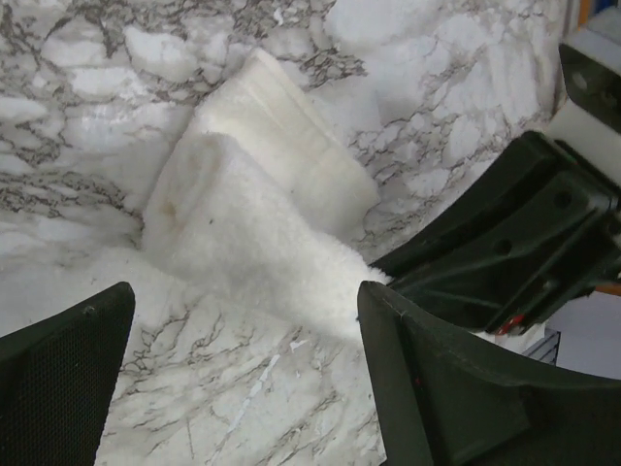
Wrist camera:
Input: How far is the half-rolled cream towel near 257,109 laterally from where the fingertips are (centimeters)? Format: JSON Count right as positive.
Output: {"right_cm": 0.4}
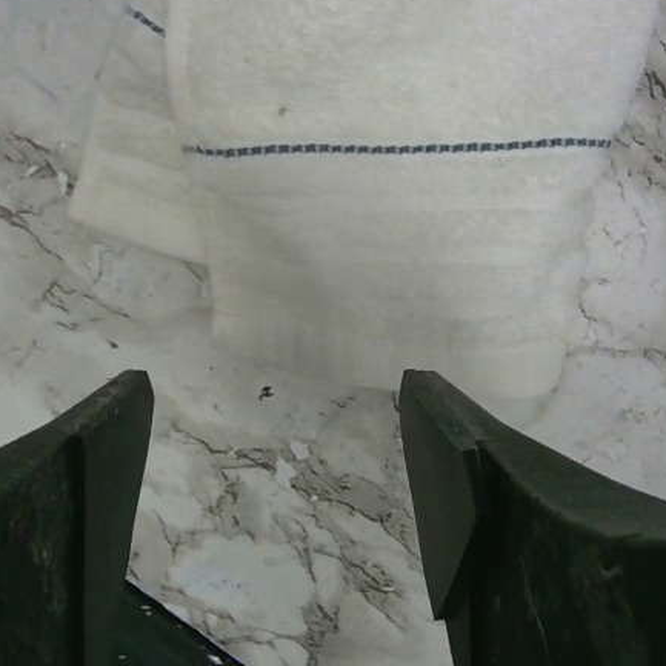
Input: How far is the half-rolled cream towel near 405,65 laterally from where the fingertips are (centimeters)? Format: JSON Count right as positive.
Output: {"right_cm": 3.4}
